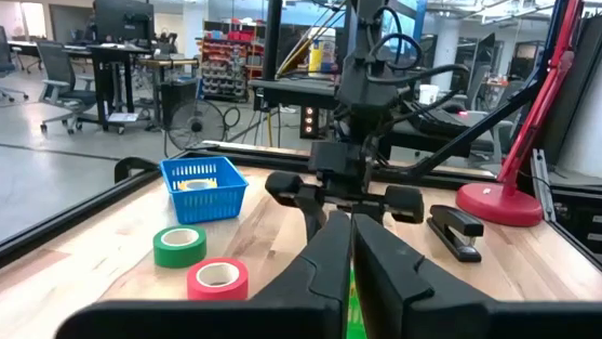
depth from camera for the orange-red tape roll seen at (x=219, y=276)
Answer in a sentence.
The camera is separated from the orange-red tape roll seen at (x=219, y=276) by 375 millimeters.
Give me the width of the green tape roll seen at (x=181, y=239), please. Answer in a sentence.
A gripper closing on the green tape roll seen at (x=181, y=239) needs an opening of about 57 millimeters.
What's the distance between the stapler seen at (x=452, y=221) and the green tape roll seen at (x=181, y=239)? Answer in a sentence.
The straight-line distance between the stapler seen at (x=452, y=221) and the green tape roll seen at (x=181, y=239) is 360 millimeters.
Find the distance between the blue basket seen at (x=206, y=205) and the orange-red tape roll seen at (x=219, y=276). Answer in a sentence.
The estimated distance from the orange-red tape roll seen at (x=219, y=276) to the blue basket seen at (x=206, y=205) is 146 millimeters.
